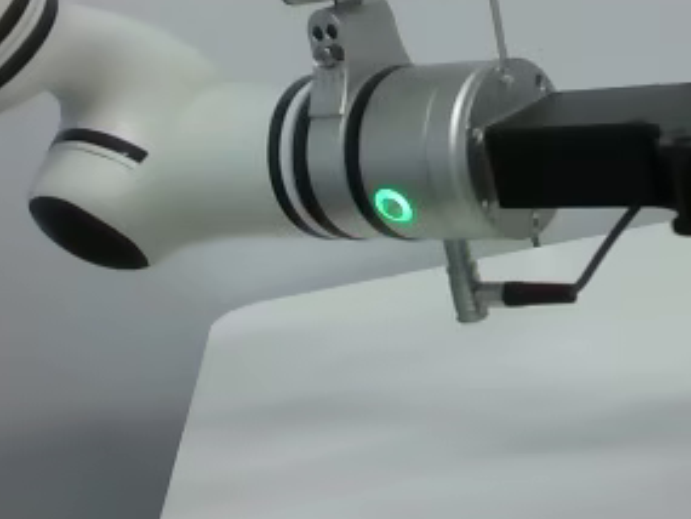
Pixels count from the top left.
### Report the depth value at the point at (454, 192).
Looks like 19.6 inches.

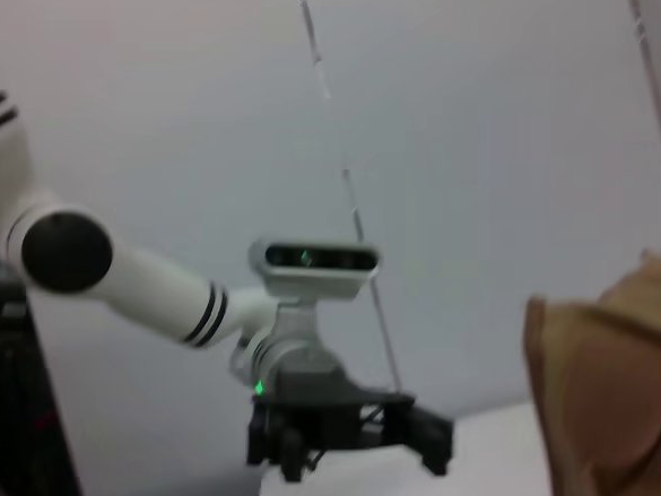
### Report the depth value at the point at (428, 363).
Looks like 34.1 inches.

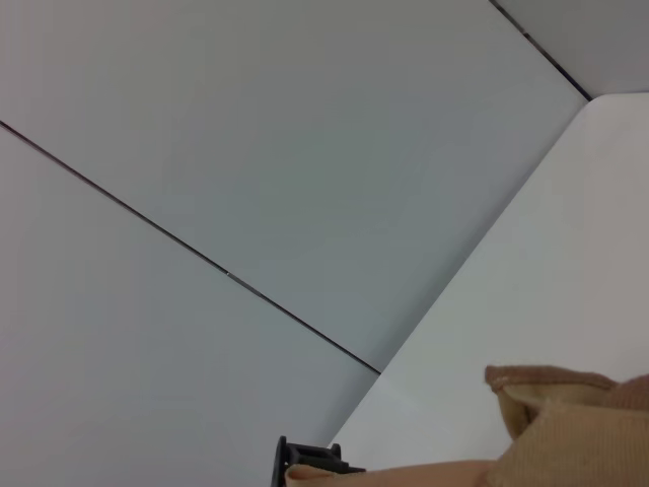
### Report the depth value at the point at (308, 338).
Looks like 27.9 inches.

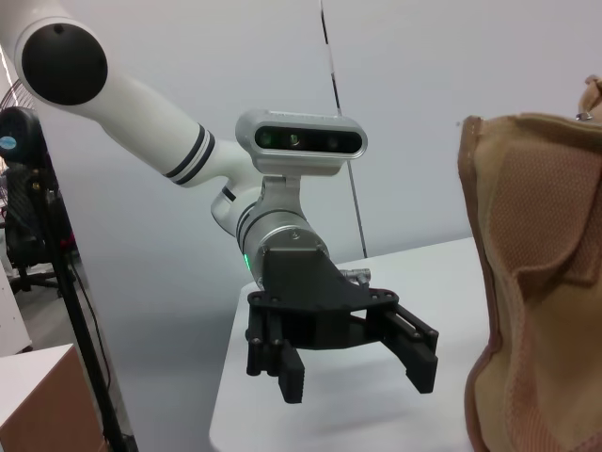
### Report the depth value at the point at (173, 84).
Looks like 31.1 inches.

